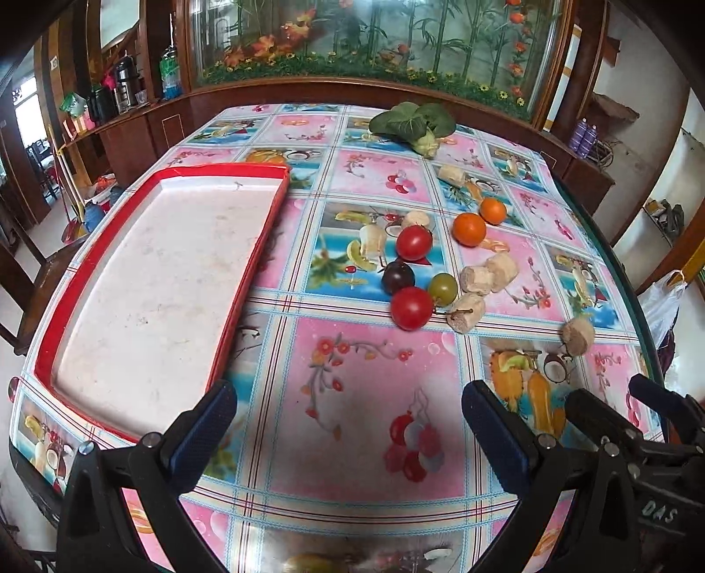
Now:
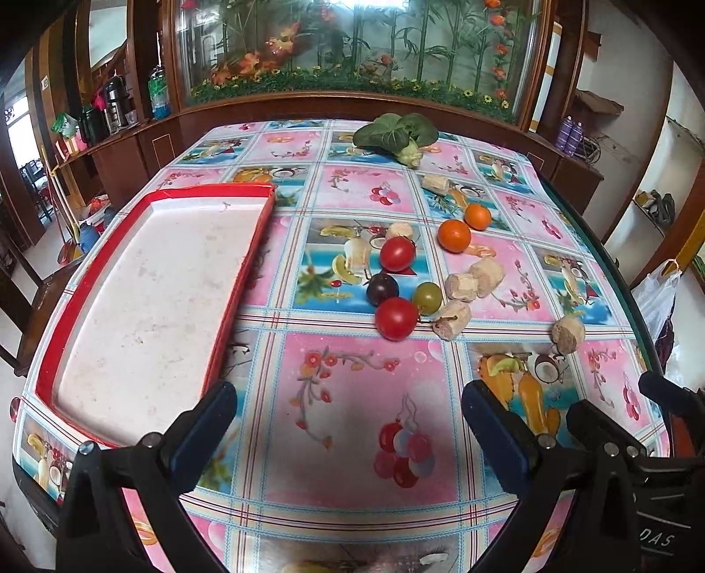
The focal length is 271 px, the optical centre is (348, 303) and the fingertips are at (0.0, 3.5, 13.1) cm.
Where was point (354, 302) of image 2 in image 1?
[368, 289]
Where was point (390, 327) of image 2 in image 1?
[405, 316]
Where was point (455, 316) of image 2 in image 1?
[471, 309]
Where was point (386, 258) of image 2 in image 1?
[403, 246]
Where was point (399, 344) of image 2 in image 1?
[413, 334]
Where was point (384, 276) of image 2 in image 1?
[401, 264]
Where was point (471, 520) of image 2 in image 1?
[476, 516]
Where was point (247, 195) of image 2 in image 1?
[261, 176]
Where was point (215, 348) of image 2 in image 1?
[224, 332]
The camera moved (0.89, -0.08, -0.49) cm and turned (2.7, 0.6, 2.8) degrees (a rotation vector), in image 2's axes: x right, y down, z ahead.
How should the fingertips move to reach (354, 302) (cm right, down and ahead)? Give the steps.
In image 1: (368, 289)
Lens distortion: small
Without the rotation = (368, 289) rotated by (-2.7, -0.6, -2.8) degrees = (365, 301)
Disparity in x = 365 - 354 = 11 px
Pixels from centre = 365 - 348 = 17 px
Depth = (focal length * move right - pixels from centre * move ahead) / disparity = (271 * 0.89 - 17 * (-0.49)) / 11 = (241.19 - (-8.33)) / 11 = 249.52 / 11 = 22.7 cm
Right of the camera = (x - centre x) * depth / focal length = (354 - 348) * 22.7 / 271 = 0.5 cm
Down from the camera = (y - centre y) * depth / focal length = (302 - 303) * 22.7 / 271 = -0.1 cm
Offset = (right, down, depth) - fingertips = (0.5, -0.1, 22.7) - (0.0, 3.5, 13.1) = (0.5, -3.6, 9.6) cm
Would the fingertips close on that exact spot? no
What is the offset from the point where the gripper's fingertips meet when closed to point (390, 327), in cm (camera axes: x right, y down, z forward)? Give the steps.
In image 1: (405, 316)
Lens distortion: too large to triangulate
Depth by eye ~ 18.6 cm
Right of the camera = (x - centre x) * depth / focal length = (390 - 348) * 18.6 / 271 = 2.9 cm
Down from the camera = (y - centre y) * depth / focal length = (327 - 303) * 18.6 / 271 = 1.6 cm
Offset = (right, down, depth) - fingertips = (2.9, 1.6, 18.6) - (0.0, 3.5, 13.1) = (2.9, -1.9, 5.5) cm
Would the fingertips close on that exact spot? no
